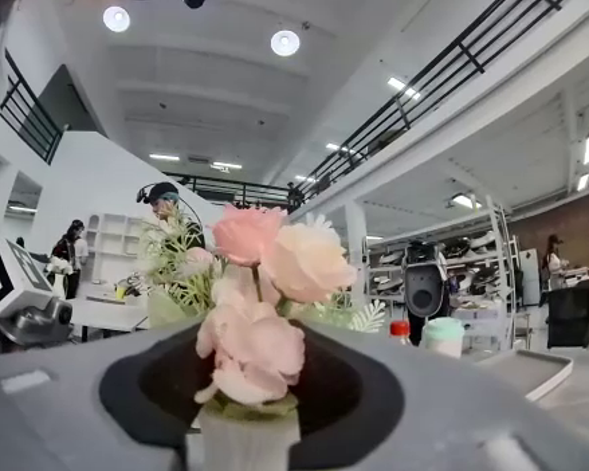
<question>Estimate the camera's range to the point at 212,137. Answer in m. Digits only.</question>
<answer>6.782</answer>
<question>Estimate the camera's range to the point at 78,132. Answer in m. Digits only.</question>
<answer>2.374</answer>
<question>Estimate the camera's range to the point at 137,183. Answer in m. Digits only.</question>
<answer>2.898</answer>
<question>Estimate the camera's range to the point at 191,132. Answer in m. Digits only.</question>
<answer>6.343</answer>
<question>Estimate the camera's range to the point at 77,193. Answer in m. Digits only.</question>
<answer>2.262</answer>
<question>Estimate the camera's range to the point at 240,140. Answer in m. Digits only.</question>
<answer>7.131</answer>
